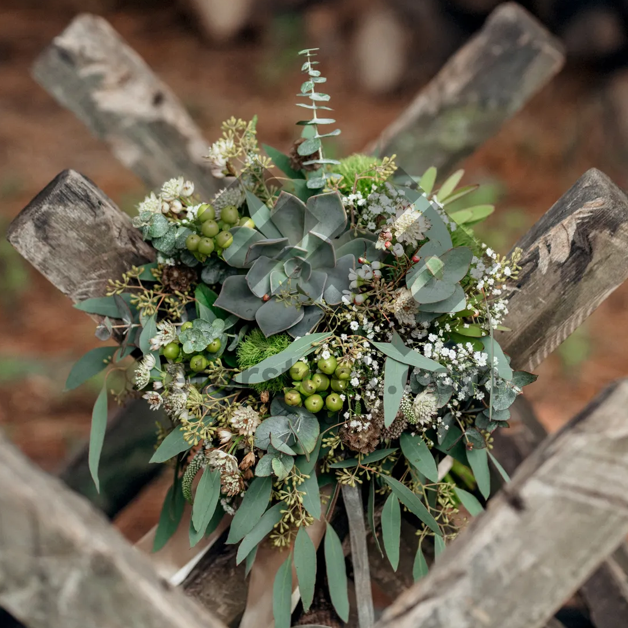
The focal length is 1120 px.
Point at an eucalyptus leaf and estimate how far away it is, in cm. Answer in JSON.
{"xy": [97, 433], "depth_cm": 83.5}
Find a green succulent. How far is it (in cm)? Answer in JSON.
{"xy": [289, 263], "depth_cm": 80.4}
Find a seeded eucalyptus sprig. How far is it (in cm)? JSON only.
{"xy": [314, 124], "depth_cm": 85.1}
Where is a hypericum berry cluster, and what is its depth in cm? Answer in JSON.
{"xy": [213, 230], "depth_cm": 80.2}
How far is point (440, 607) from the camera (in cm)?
63.8
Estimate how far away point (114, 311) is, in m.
0.839
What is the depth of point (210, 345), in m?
0.802
